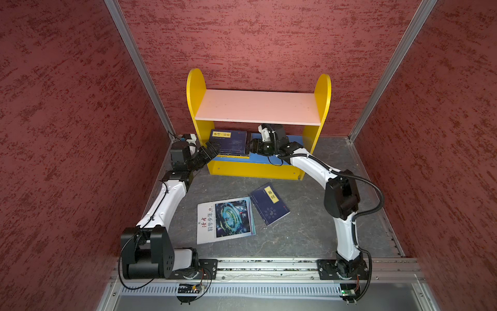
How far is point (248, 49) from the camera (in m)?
0.857
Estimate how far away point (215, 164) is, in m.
1.084
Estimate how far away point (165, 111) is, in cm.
113.0
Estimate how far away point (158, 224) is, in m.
0.442
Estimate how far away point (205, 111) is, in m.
0.769
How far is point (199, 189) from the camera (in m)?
0.991
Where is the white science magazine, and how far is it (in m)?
(222, 220), 0.880 m
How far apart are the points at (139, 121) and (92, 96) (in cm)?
27.5
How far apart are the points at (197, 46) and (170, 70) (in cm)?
19.2
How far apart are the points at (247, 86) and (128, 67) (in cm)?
55.5
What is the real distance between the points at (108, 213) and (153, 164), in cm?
37.0
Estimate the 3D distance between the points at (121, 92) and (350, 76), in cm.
108.5
